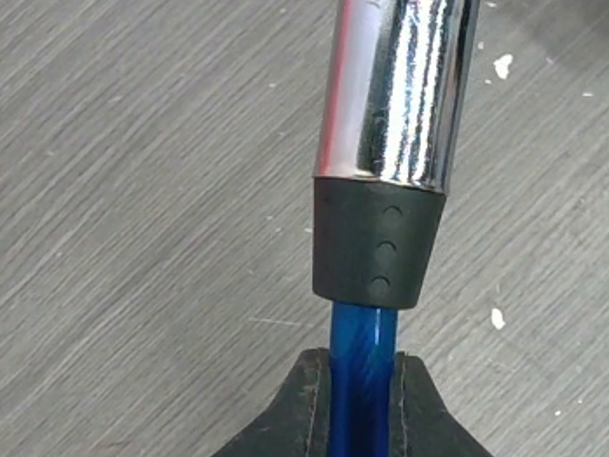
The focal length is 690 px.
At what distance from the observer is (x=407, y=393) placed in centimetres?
11.2

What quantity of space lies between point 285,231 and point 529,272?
0.10 metres

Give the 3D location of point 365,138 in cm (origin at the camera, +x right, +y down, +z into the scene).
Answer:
(1.0, -1.4, 11.2)

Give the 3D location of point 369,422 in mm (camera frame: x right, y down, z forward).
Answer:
(12, 35, 121)

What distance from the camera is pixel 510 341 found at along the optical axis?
0.885 feet

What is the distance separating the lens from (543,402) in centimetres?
26.5

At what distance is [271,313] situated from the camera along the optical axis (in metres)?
0.28

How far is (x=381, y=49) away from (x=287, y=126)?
0.597 feet

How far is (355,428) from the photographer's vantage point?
0.12m

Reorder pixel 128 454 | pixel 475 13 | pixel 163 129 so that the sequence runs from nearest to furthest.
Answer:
pixel 475 13 < pixel 128 454 < pixel 163 129

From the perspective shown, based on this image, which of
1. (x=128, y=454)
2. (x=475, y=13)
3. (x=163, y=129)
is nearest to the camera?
(x=475, y=13)

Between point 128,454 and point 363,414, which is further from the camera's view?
point 128,454

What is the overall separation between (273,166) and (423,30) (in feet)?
0.60

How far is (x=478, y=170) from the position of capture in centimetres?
28.2

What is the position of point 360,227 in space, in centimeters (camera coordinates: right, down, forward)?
(0.9, 0.0, 11.4)

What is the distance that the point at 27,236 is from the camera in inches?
11.54

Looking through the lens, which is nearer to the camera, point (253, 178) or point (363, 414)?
point (363, 414)

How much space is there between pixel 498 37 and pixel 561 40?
27 millimetres

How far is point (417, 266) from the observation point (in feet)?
0.39

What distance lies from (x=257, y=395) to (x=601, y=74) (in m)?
0.20

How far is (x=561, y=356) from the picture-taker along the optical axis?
267mm

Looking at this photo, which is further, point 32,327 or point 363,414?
point 32,327

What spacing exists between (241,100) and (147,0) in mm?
60
